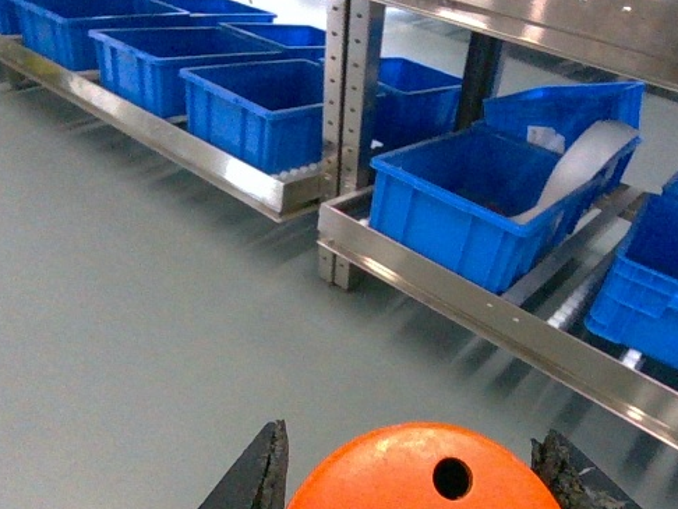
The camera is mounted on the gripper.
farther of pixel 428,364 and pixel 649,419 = Pixel 428,364.
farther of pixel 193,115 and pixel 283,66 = Pixel 283,66.
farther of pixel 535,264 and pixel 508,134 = Pixel 508,134.
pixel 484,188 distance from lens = 153 centimetres.
